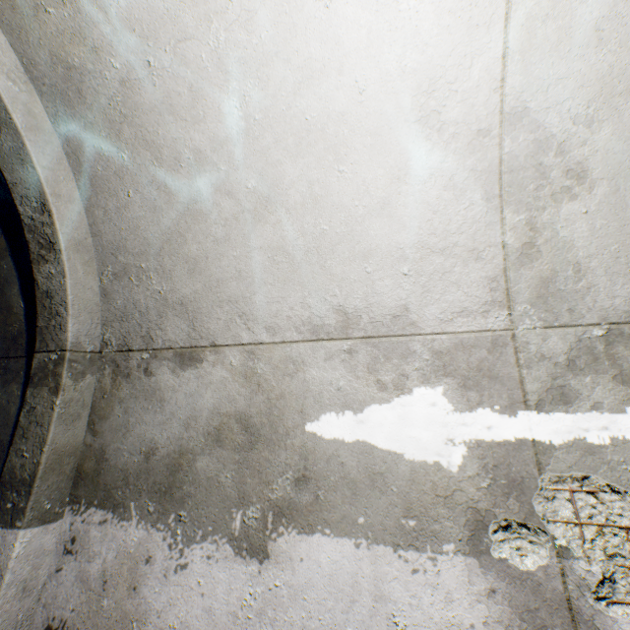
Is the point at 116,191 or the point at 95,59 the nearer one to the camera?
the point at 95,59

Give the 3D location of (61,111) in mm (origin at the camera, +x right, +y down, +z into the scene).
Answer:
(-1508, -1209, 1874)

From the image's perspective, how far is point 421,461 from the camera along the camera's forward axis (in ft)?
4.95

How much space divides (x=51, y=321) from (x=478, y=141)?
8.72 ft

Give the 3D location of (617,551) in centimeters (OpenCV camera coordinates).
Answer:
(120, 94, 124)

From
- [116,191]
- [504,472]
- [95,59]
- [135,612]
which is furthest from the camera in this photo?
[116,191]

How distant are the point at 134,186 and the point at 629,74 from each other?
260 centimetres

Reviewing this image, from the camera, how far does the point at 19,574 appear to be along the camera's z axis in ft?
5.21

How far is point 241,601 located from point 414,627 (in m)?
0.77

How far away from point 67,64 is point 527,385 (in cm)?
295

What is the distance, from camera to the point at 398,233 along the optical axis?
67.7 inches

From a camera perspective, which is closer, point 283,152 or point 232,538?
point 232,538

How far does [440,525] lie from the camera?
4.60 ft

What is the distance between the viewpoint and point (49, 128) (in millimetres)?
1902

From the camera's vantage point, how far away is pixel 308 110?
5.45 feet

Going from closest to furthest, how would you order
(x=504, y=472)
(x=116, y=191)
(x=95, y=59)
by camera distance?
(x=504, y=472) < (x=95, y=59) < (x=116, y=191)

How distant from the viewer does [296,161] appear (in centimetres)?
176

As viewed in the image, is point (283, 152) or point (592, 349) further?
point (283, 152)

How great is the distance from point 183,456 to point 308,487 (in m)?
0.75

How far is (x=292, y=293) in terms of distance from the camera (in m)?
1.86

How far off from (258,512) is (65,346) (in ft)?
4.98

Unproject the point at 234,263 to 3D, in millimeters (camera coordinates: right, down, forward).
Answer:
(-493, -318, 1938)

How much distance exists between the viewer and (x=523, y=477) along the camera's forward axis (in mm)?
1396
